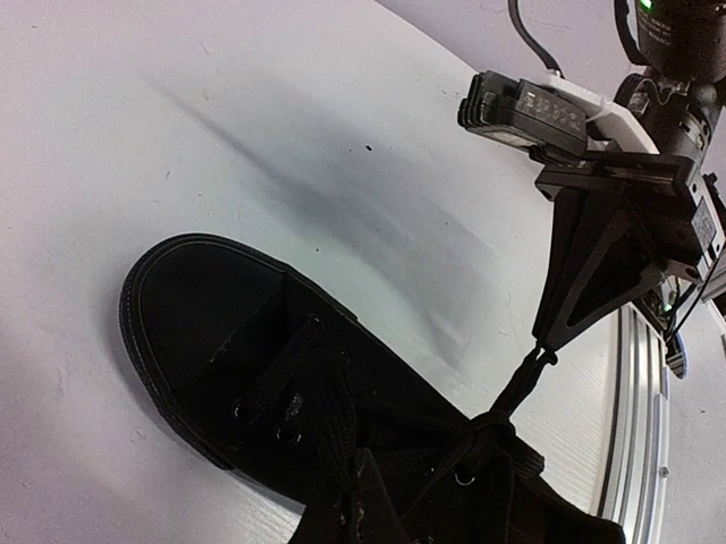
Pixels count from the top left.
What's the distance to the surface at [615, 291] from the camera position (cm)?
17.1 cm
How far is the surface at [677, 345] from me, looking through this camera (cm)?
36.6 cm
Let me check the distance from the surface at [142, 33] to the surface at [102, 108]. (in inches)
4.3 in
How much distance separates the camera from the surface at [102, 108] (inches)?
8.0 in
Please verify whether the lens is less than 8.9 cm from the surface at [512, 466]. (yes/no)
No
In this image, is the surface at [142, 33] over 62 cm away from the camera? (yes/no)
No
